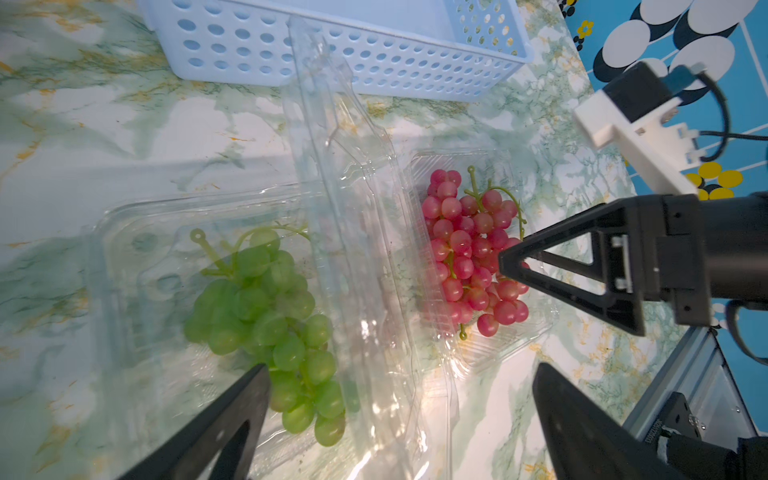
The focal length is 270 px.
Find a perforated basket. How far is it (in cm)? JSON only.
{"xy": [422, 49], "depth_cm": 23.0}
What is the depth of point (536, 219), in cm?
36.0
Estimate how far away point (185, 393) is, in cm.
16.3
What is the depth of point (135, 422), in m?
0.15
